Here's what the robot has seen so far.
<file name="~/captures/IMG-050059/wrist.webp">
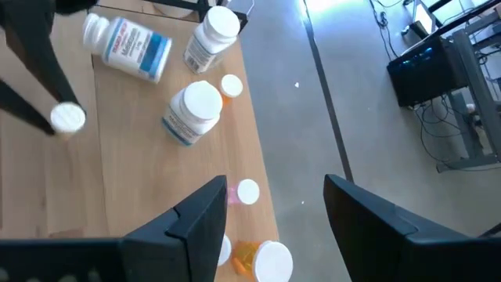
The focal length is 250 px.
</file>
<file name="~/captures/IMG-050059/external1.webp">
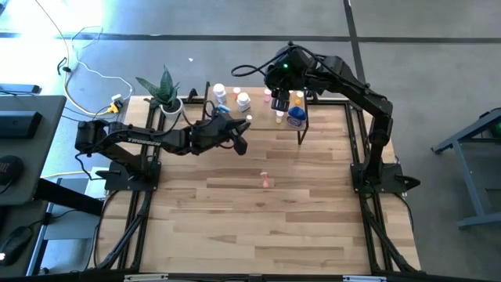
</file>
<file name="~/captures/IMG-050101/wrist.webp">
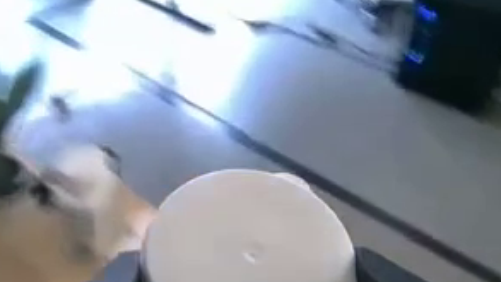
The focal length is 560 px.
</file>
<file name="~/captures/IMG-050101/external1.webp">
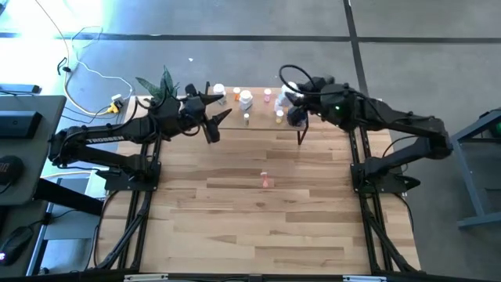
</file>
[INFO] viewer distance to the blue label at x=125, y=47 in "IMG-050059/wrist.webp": 25 cm.
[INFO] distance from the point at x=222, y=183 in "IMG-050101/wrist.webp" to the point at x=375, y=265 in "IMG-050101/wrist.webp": 3 cm.
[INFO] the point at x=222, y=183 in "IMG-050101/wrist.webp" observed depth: 11 cm.
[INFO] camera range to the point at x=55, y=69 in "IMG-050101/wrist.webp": 279 cm.
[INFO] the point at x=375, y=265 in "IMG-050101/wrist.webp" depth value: 10 cm.
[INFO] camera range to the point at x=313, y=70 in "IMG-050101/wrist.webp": 300 cm.
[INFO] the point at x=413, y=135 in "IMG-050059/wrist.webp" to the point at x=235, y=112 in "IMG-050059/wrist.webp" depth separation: 207 cm.
